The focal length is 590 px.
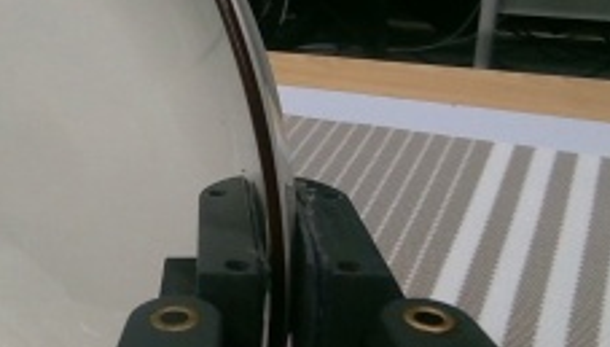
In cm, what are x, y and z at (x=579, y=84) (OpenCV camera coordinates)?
(19.7, -6.3, 46.2)

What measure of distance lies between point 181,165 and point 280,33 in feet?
6.462

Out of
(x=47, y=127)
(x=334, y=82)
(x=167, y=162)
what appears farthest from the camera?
(x=334, y=82)

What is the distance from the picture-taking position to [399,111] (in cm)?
41.7

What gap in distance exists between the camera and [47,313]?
0.163 meters

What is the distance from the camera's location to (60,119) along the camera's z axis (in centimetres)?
15.4

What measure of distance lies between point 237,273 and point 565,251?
25.7 cm

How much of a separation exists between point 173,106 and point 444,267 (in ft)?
0.662

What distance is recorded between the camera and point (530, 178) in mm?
343

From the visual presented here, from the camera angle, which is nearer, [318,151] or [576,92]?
[318,151]

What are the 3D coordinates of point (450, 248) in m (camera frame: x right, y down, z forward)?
(0.071, 0.038, 0.302)

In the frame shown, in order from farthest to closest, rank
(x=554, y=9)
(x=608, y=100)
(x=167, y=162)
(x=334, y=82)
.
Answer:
(x=554, y=9) → (x=334, y=82) → (x=608, y=100) → (x=167, y=162)

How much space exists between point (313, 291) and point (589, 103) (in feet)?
1.342

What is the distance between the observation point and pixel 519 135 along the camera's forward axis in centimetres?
37.8

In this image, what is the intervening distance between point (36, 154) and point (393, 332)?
5.07 inches

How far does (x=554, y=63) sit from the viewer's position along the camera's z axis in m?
1.787

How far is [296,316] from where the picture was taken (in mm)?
86

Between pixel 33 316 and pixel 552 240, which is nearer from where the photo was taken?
pixel 33 316

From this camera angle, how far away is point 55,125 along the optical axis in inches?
6.11

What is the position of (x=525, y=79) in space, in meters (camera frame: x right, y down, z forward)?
(0.163, -0.070, 0.473)

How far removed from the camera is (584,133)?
14.79 inches

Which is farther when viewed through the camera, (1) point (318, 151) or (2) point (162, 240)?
(1) point (318, 151)

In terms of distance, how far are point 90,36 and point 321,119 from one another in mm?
290
